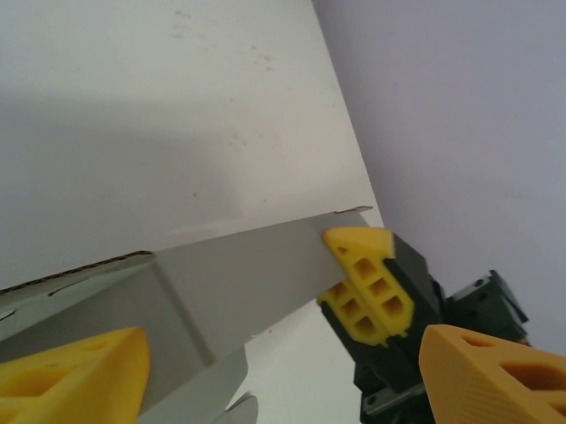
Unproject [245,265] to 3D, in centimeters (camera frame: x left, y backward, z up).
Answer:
(1.4, -13.5, -2.0)

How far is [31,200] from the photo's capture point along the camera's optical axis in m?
0.22

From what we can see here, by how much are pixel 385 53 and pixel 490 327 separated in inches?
24.22

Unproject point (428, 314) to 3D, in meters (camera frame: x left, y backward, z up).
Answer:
(-0.065, -0.159, -0.046)

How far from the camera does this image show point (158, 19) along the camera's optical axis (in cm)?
33.7

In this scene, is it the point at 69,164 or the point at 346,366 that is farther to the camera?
the point at 346,366

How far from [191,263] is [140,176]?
0.625 ft

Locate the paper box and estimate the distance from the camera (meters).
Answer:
(235, 285), 0.125 meters

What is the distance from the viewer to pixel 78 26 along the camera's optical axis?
10.53 inches

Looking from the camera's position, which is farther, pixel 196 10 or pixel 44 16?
pixel 196 10

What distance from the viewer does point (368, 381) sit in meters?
0.17

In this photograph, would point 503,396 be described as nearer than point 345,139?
Yes

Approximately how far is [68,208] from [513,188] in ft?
2.16

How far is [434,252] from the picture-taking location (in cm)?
70.5

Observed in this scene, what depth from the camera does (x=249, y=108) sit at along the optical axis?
0.43 m

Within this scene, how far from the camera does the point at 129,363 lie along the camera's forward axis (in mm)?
84

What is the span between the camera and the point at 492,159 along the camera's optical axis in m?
0.61

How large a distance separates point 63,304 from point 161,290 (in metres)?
0.03
